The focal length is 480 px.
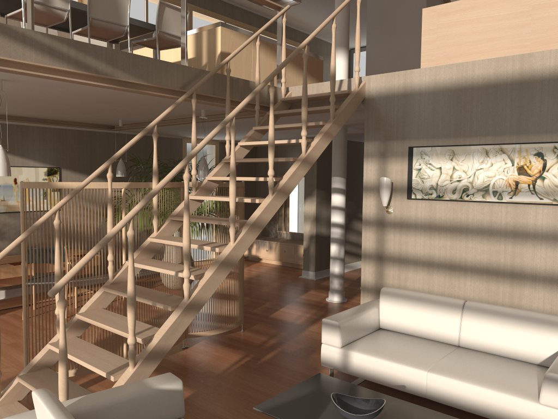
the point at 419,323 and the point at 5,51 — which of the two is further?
the point at 419,323

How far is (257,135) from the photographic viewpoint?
196 inches

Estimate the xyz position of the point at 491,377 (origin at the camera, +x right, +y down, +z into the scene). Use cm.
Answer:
(141, 111, 319)

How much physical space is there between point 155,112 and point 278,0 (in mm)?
2831

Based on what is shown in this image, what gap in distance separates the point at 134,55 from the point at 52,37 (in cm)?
68

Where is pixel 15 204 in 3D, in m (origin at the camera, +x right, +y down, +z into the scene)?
(-3.60, -0.07, 6.61)

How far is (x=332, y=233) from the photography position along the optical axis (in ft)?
21.7

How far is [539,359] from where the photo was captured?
340 cm

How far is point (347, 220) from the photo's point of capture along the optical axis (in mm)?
8770

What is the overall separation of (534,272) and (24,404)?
4051mm

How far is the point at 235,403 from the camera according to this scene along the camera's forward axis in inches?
143

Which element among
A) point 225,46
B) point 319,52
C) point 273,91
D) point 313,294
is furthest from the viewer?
point 319,52

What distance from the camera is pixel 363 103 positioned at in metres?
4.79

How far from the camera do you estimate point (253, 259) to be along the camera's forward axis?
386 inches

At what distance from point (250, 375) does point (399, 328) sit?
1.33 meters

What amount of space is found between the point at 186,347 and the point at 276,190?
1998 mm

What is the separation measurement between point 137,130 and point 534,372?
6304 mm

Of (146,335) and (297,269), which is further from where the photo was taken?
(297,269)

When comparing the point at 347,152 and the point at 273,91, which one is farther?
the point at 347,152

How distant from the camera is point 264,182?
1016cm

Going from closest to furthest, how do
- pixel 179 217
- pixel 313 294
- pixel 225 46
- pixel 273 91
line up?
pixel 273 91, pixel 179 217, pixel 225 46, pixel 313 294

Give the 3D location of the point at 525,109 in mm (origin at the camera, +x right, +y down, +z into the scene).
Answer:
(1963, -793, 3855)

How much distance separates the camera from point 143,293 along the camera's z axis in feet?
11.5
